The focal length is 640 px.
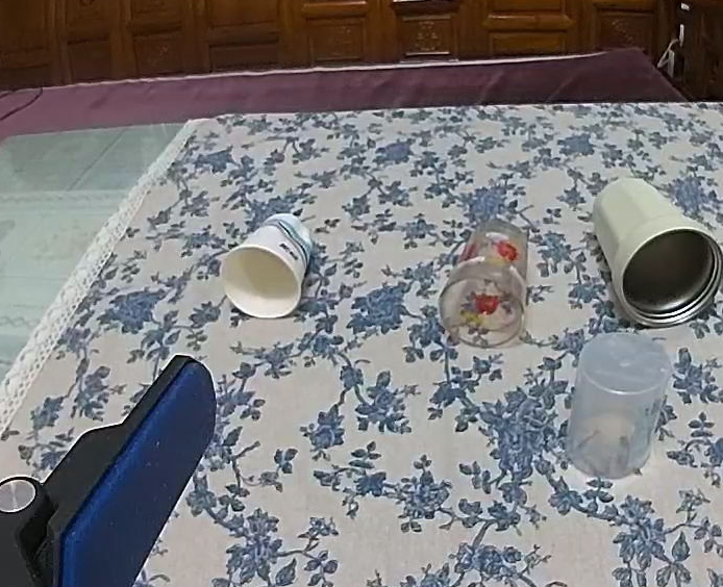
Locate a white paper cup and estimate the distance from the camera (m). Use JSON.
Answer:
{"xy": [266, 266], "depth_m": 0.530}

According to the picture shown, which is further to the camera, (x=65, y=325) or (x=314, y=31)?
(x=314, y=31)

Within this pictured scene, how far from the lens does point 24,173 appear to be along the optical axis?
0.862 metres

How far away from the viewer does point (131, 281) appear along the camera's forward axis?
614 mm

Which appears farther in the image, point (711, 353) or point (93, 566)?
point (711, 353)

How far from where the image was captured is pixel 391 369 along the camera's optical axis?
490mm

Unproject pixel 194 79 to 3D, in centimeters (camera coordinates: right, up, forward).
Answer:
(-42.9, 50.9, 149.0)

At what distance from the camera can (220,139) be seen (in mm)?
876

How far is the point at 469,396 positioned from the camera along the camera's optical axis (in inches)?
18.02

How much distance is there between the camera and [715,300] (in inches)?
19.40

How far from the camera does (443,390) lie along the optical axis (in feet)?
1.522

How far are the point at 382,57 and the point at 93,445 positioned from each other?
1520 mm

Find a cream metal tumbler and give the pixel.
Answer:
(651, 266)

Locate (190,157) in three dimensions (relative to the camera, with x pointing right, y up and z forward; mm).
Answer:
(-237, 176, 837)

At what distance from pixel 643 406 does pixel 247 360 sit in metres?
0.304

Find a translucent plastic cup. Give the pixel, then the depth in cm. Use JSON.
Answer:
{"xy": [618, 419], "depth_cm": 34.4}

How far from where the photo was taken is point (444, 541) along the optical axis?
1.195 feet

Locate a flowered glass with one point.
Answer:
(488, 289)

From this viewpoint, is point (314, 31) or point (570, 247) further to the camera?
point (314, 31)

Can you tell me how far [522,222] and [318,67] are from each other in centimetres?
101.7

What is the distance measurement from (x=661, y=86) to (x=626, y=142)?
0.573 meters
